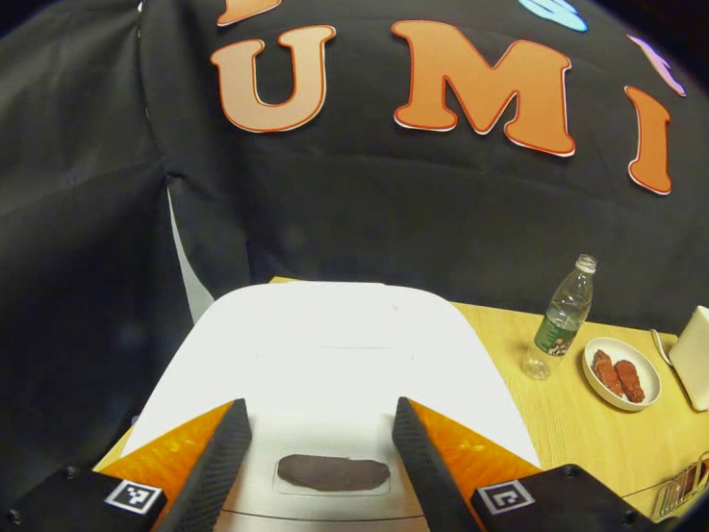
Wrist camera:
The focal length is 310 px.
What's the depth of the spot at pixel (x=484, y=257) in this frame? Depth: 614 mm.
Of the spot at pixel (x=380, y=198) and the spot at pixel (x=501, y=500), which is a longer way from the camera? That would be the spot at pixel (x=380, y=198).
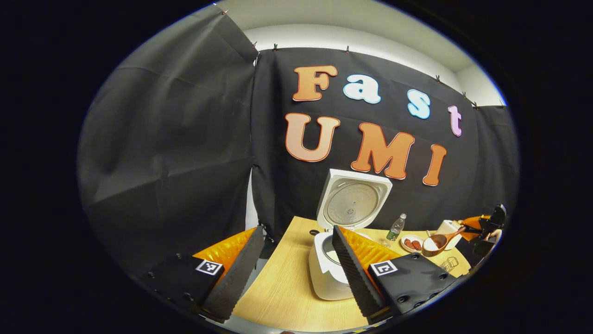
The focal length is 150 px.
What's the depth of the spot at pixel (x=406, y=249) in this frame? Depth: 508 mm.
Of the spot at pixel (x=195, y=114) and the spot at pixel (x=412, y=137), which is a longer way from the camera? That would be the spot at pixel (x=412, y=137).
